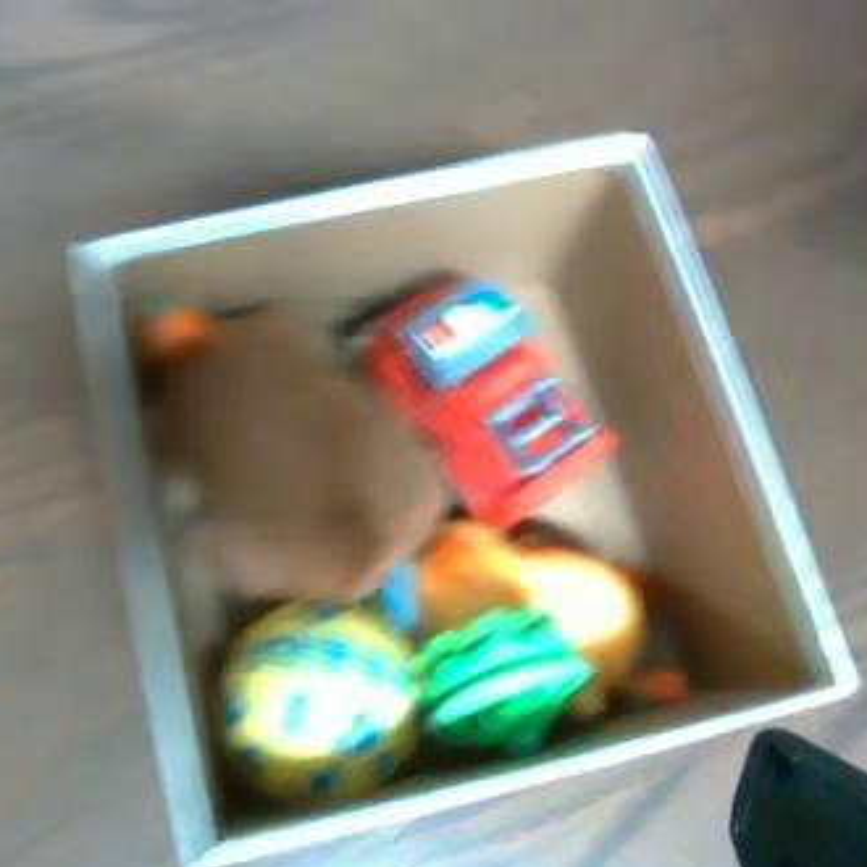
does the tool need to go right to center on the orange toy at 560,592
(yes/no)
Yes.
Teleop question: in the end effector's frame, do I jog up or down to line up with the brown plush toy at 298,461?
Down.
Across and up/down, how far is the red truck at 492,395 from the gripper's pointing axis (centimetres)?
Right: 6.0 cm; down: 3.2 cm.
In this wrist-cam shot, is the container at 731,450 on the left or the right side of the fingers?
Right.
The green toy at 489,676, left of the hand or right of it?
Right.
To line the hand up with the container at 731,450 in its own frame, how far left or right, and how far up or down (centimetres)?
Right: 12.6 cm; down: 3.5 cm.
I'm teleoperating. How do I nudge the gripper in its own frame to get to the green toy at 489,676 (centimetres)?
Right: 5.2 cm; down: 9.3 cm; forward: 13.1 cm.
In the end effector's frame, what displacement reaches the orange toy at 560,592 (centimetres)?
Right: 8.2 cm; down: 8.9 cm; forward: 17.0 cm.
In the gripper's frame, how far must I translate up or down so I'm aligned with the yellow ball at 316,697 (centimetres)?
Down: 9.7 cm.
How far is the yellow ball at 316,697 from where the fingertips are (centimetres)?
15.9 cm.
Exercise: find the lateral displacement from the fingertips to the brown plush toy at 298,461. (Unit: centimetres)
Left: 0.5 cm.
